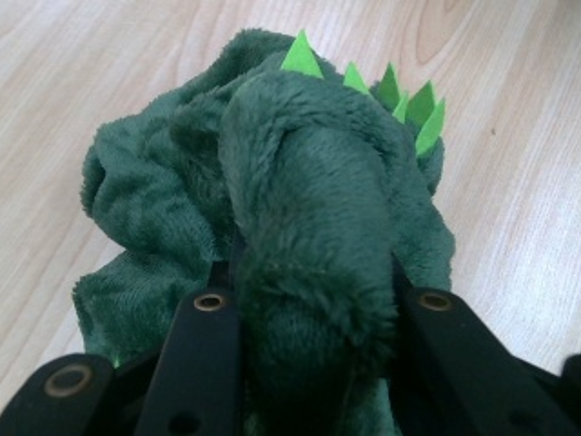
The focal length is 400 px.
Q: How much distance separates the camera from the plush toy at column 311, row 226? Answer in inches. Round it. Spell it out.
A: Three inches
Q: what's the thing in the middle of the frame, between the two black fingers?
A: green plush item
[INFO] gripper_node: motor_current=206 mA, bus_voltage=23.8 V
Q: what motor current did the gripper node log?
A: The gripper node logged a motor current of 206 mA.
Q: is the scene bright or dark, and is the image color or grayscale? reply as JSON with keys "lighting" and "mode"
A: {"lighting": "bright", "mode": "color"}
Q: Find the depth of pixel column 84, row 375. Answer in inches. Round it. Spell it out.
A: Two inches
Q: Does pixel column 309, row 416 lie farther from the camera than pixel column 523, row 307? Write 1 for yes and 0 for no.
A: 0
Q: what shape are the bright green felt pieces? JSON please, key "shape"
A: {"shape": "triangular"}
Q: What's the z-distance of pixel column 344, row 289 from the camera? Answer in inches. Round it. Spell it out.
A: Three inches
